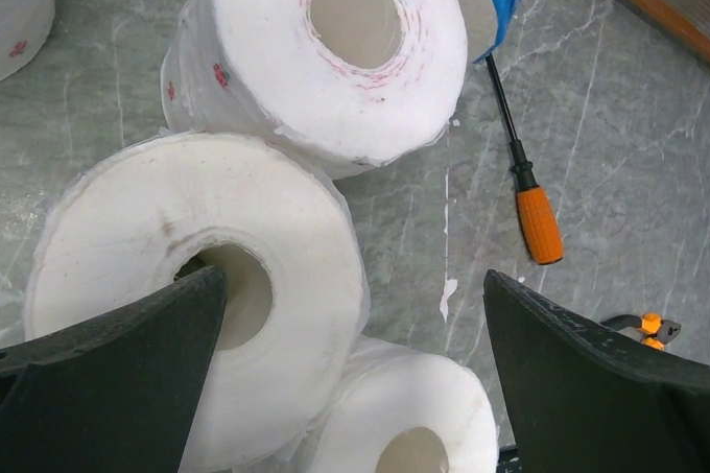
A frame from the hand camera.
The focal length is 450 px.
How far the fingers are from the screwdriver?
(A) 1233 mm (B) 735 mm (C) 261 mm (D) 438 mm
(C)
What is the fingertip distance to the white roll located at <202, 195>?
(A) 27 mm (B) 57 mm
(B)
